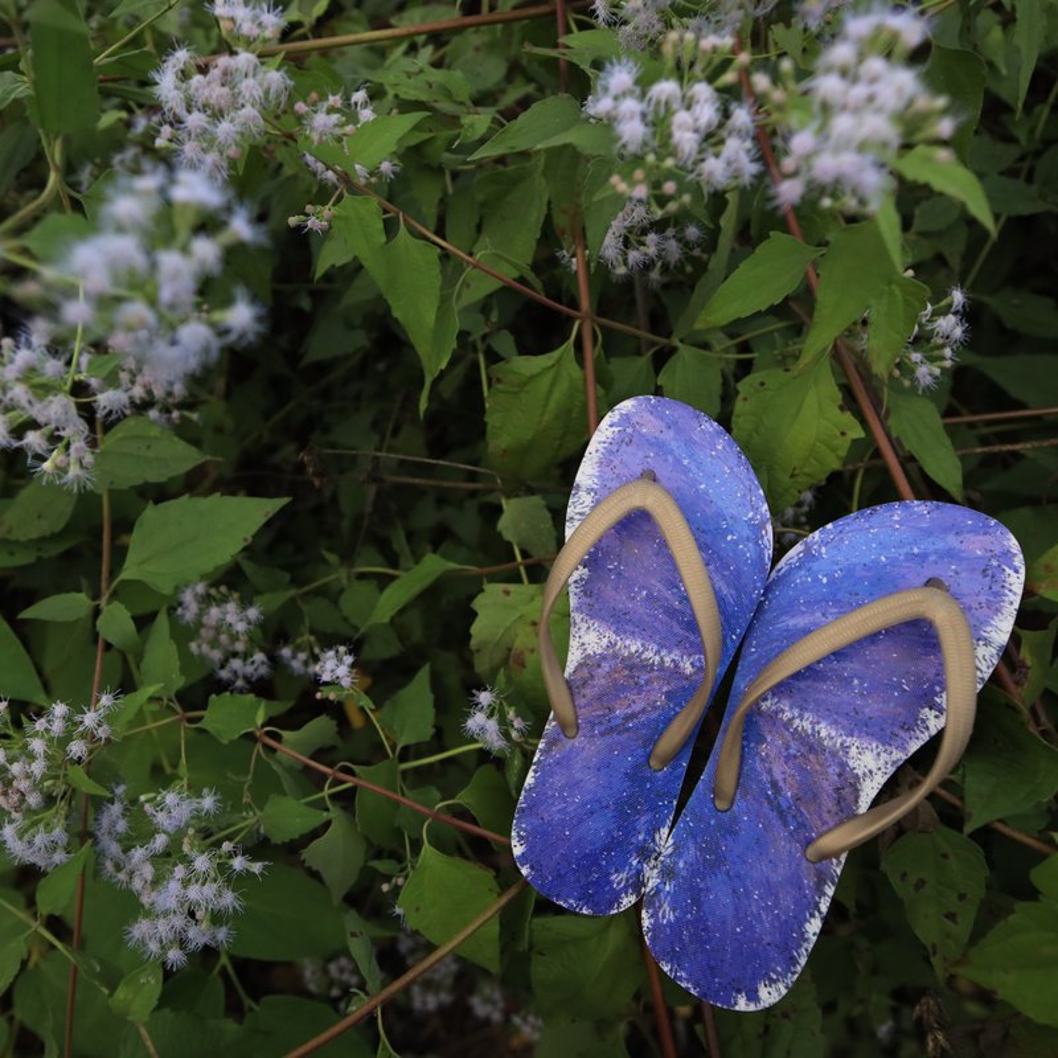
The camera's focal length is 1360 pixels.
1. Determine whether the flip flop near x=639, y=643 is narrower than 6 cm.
No.
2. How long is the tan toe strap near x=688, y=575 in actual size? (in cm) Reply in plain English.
Best guess, 13.0 cm.
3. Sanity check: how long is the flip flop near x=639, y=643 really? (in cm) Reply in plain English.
It's 24.4 cm long.
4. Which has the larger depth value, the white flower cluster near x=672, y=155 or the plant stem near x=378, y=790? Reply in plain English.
Probably the plant stem.
